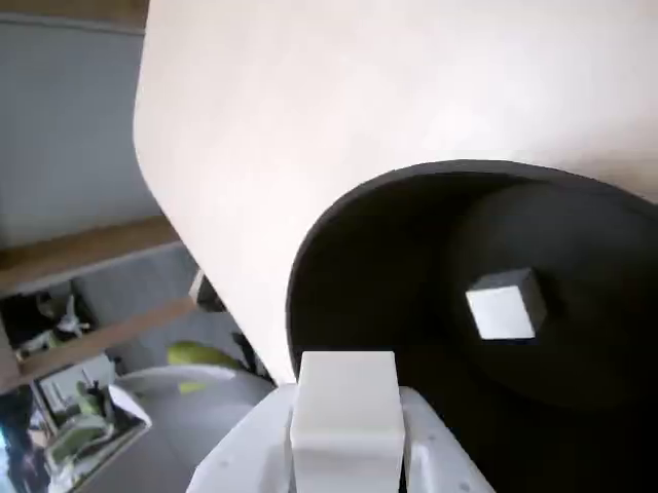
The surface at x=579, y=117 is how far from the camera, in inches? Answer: 5.6 inches
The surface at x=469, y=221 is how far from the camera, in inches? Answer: 7.1 inches
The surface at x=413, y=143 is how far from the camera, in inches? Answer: 7.4 inches
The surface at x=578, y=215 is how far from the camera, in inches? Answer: 5.9 inches
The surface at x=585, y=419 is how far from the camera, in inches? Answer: 6.4 inches
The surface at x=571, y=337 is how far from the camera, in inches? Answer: 6.5 inches
